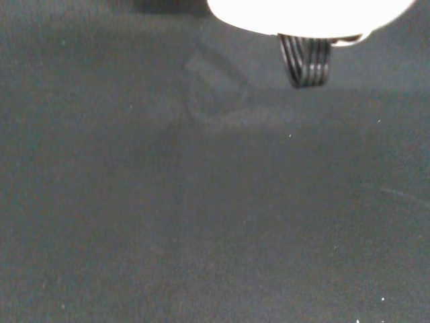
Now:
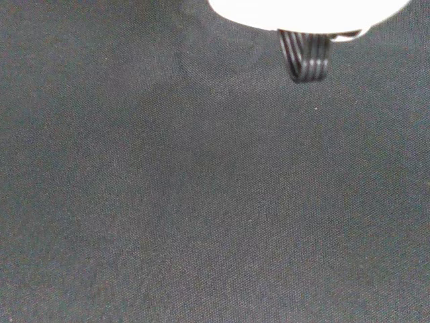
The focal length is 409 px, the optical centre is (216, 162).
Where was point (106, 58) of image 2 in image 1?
[130, 106]
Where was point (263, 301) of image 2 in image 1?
[256, 284]
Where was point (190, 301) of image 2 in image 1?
[201, 286]
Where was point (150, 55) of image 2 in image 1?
[163, 102]
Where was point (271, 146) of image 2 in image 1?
[257, 165]
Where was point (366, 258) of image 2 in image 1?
[334, 247]
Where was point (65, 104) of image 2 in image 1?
[101, 142]
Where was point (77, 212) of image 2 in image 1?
[113, 222]
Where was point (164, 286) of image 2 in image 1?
[180, 276]
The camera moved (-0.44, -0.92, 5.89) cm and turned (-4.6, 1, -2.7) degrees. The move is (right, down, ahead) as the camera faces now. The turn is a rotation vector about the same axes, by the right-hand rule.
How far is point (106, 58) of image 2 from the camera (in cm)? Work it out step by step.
In image 1: (130, 106)
Lens distortion: small
Corrected for the turn = (130, 106) rotated by (4.6, -1, 2.7) degrees = (125, 68)
Shift in x = 125 - 106 = 19 px
Pixels from centre = 125 - 216 = -91 px
Depth = (focal length * move right - pixels from centre * move ahead) / shift = (409 * (-0.44) - (-91) * 5.89) / 19 = (-179.96 - (-535.99)) / 19 = 356.03 / 19 = 18.7 cm
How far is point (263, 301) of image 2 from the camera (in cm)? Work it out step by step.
In image 1: (256, 284)
Lens distortion: small
Corrected for the turn = (256, 284) rotated by (4.6, -1, 2.7) degrees = (243, 250)
Shift in y = 250 - 301 = -51 px
Pixels from centre = 250 - 162 = 88 px
Depth = (focal length * move down - pixels from centre * move ahead) / shift = (409 * (-0.92) - 88 * 5.89) / (-51) = (-376.28 - 518.32) / (-51) = -894.6 / (-51) = 17.5 cm
